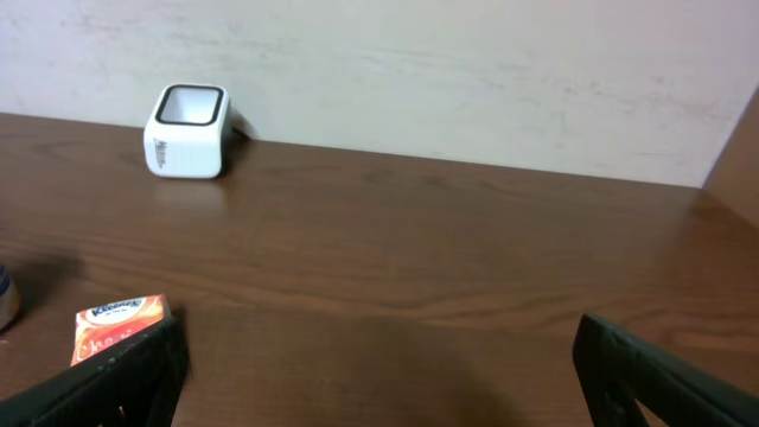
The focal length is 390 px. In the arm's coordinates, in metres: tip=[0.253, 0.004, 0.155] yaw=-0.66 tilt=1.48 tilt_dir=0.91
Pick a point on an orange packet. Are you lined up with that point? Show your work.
Orange packet: at (114, 320)
Spot straight below the gripper: below the picture
Error right in the picture ~ -0.163 m
Error up in the picture ~ 0.115 m
Picture right, in the arm's axes = (cos(yaw), sin(yaw)) = (cos(-0.66), sin(-0.66)) = (0.790, -0.613)
Picture up, in the arm's axes = (-sin(yaw), cos(yaw)) = (0.613, 0.790)
Move = error right * picture right + error up * picture up = -0.163 * (0.790, -0.613) + 0.115 * (0.613, 0.790) = (-0.058, 0.191) m
Target = tip + move = (0.253, 0.004) + (-0.058, 0.191) = (0.195, 0.195) m
Length of the move = sqrt((-0.058)**2 + 0.191**2) = 0.200 m
Lined up (within 0.02 m)? 0.200 >= 0.02, so no
